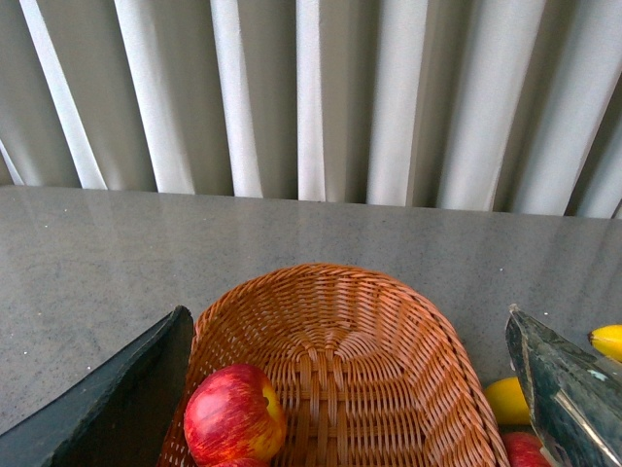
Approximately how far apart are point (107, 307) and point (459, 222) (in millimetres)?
540

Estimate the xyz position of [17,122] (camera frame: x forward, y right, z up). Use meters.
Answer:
(0.684, -0.520, 0.209)

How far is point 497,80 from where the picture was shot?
1.840ft

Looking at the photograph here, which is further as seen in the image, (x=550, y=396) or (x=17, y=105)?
(x=17, y=105)

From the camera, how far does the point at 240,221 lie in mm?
654

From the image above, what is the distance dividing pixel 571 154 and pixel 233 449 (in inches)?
25.50

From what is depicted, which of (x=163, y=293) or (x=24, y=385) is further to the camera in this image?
(x=163, y=293)

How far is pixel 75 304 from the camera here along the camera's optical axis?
47.7 cm

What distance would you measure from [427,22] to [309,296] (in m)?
0.404

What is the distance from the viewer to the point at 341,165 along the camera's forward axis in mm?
669

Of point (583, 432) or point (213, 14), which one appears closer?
point (583, 432)

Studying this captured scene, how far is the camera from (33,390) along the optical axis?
0.370m

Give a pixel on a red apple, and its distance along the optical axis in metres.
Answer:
[232, 416], 0.248 metres

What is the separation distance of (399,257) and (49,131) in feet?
2.193

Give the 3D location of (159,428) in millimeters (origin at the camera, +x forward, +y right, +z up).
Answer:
(84, -33, -41)

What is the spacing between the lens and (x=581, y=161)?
0.611 m

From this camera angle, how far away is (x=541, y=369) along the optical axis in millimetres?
84

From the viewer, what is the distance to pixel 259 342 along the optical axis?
39.4 centimetres
